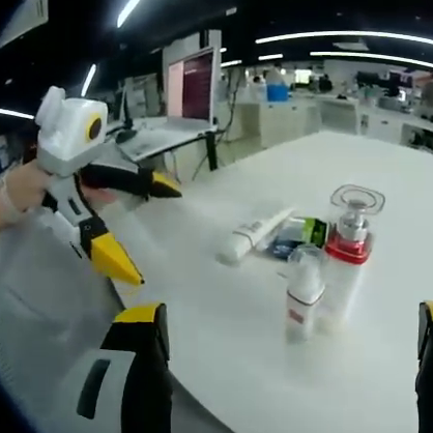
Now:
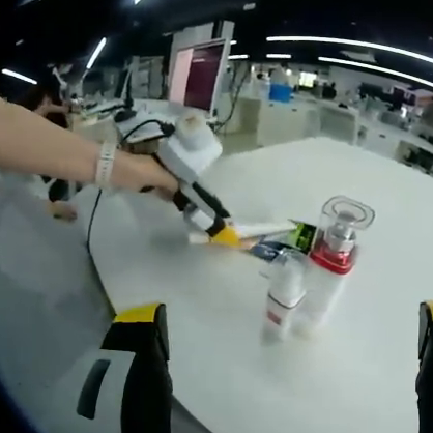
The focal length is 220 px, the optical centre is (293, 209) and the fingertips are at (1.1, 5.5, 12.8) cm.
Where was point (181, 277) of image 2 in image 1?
[200, 284]
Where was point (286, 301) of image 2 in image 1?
[306, 299]
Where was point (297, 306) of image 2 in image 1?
[318, 302]
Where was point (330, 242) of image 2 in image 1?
[344, 233]
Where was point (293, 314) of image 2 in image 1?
[314, 310]
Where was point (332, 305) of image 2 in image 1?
[352, 297]
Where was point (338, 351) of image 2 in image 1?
[363, 343]
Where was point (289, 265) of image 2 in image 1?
[304, 261]
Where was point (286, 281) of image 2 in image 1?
[303, 277]
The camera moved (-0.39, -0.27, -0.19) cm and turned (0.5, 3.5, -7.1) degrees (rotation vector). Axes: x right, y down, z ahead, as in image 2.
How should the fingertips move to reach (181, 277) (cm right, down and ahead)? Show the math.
Match in image 1: (200, 284)
Lens distortion: too large to triangulate
Depth: about 27.0 cm
Right of the camera: about -15.8 cm
Down from the camera: about 9.6 cm
Offset = (right, down, depth) - fingertips = (-15.8, 9.6, 27.0) - (1.1, 5.5, 12.8) = (-16.9, 4.1, 14.2) cm
Between the fingers? no
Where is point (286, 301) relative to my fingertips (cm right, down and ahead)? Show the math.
Match in image 1: (306, 299)
Lens distortion: small
Corrected for the turn = (306, 299) rotated by (-0.5, -3.5, 7.1) degrees = (281, 301)
Parallax in x = 281 - 286 = -5 px, too small to triangulate
Depth: about 17.4 cm
Right of the camera: about -0.6 cm
Down from the camera: about 7.8 cm
Offset = (right, down, depth) - fingertips = (-0.6, 7.8, 17.4) - (1.1, 5.5, 12.8) = (-1.7, 2.3, 4.6) cm
Between the fingers? no
